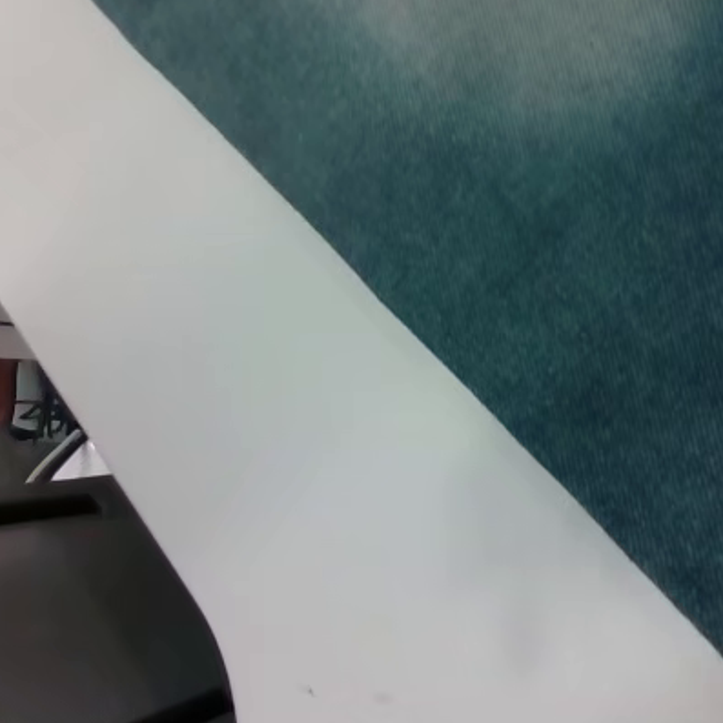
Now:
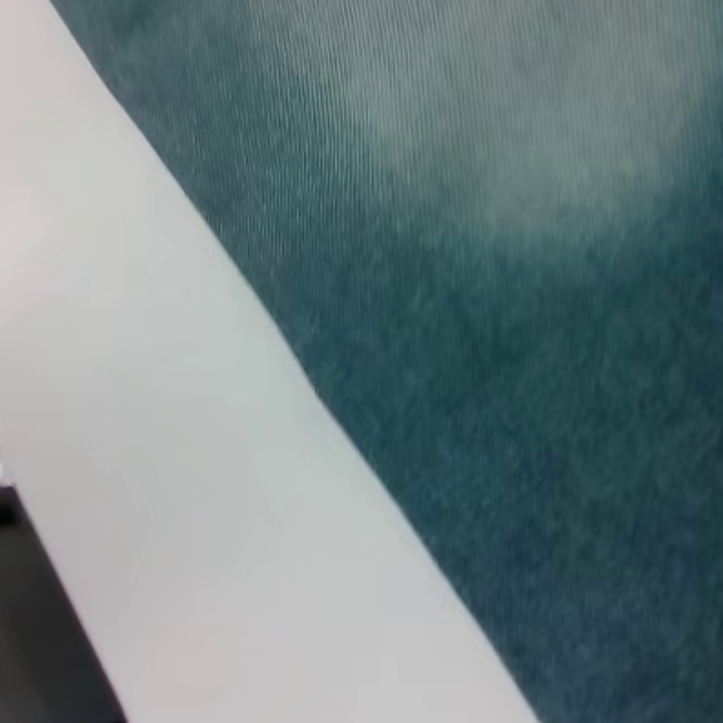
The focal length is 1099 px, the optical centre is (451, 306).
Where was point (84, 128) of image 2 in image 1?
[117, 87]
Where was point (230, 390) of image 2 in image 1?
[294, 309]
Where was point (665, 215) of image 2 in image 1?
[684, 72]
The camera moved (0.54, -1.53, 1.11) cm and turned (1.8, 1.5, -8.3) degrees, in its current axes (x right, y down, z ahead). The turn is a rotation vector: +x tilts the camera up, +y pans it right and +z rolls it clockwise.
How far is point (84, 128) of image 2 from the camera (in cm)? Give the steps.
In image 1: (117, 87)
Lens distortion: small
Without the rotation = (117, 87) rotated by (-1.8, -1.5, 8.3) degrees = (120, 73)
Disparity in y = 73 − 128 = -55 px
Pixels from centre = 73 − 306 = -233 px
Depth = (focal length × move down − pixels from centre × move ahead) ÷ disparity = (1099 × (-1.53) − (-233) × 1.11) ÷ (-55) = (-1681.47 − (-258.63)) ÷ (-55) = -1422.84 ÷ (-55) = 25.9 cm
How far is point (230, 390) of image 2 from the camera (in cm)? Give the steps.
In image 1: (294, 309)
Lens distortion: small
Without the rotation = (294, 309) rotated by (-1.8, -1.5, 8.3) degrees = (263, 319)
Disparity in y = 319 − 390 = -71 px
Pixels from centre = 319 − 306 = 13 px
Depth = (focal length × move down − pixels from centre × move ahead) ÷ disparity = (1099 × (-1.53) − 13 × 1.11) ÷ (-71) = (-1681.47 − 14.43) ÷ (-71) = -1695.9 ÷ (-71) = 23.9 cm
